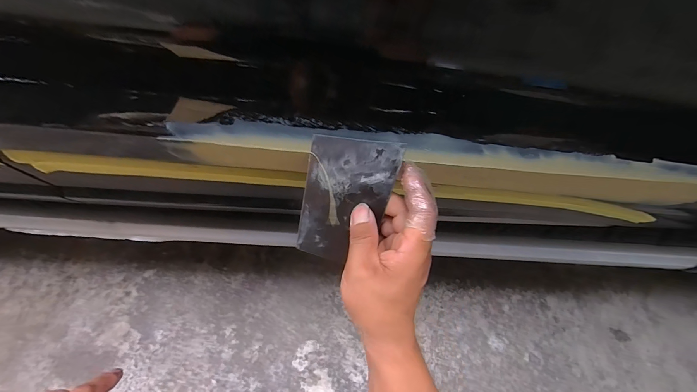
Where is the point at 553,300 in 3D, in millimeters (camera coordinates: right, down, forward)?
(512, 260, 735)

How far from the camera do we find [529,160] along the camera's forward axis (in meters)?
0.255

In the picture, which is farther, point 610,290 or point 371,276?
point 610,290

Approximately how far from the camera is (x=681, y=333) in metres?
0.721

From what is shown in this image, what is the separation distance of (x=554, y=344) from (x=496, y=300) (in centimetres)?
14.8

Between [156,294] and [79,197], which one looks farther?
[156,294]

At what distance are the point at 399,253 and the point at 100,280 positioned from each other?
2.694ft

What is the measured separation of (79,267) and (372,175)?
856 mm

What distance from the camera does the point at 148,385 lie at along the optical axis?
1.992 feet

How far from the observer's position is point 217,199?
0.394 metres

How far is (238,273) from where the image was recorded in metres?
0.733

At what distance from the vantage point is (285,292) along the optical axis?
2.395 ft

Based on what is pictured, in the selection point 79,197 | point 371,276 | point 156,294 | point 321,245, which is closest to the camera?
point 371,276

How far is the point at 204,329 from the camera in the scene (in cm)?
66.6

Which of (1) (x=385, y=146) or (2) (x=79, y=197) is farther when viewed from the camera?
(2) (x=79, y=197)

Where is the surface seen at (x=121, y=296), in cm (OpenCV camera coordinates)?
(-54.9, 24.3, 71.2)

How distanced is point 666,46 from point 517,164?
2.584 feet

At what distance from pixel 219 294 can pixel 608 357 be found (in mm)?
917

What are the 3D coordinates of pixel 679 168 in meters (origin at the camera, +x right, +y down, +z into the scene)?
(0.290, -0.024, 0.259)

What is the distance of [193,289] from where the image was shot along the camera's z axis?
2.326ft

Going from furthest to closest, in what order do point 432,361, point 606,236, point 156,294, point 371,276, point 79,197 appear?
point 156,294 > point 432,361 > point 606,236 > point 79,197 > point 371,276

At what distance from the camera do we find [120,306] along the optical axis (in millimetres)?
706

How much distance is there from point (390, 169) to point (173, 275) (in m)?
0.710
